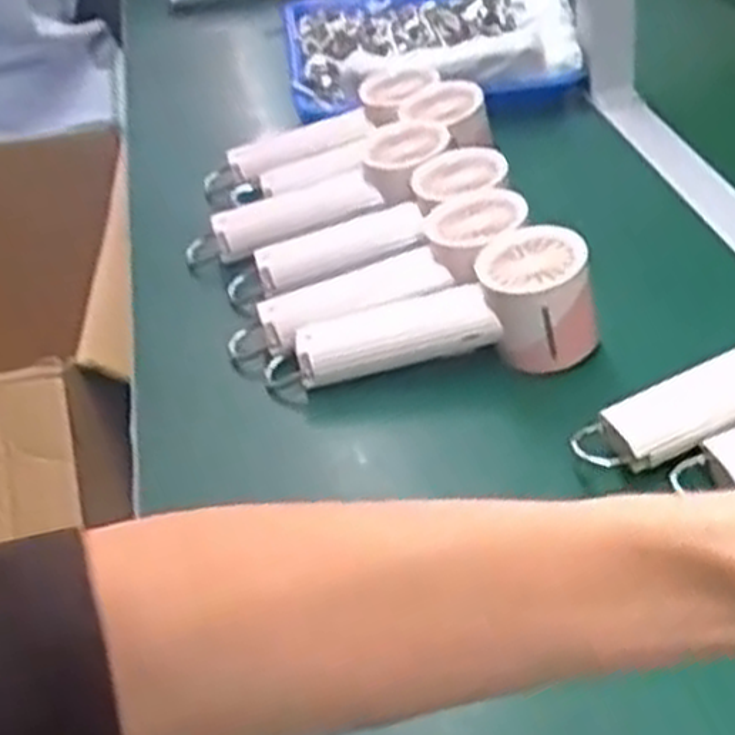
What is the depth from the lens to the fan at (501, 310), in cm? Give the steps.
Edges: (267, 366), (599, 340)
Real size parallel to the image plane ~ 19.3 cm
Size in the image = sqrt((599 - 267)**2 + (366 - 340)**2) = 333 px
Focal length ~ 1140 px
Depth = focal length * real size / size in the image = 1140 * 19.3 / 333 = 66.1 cm
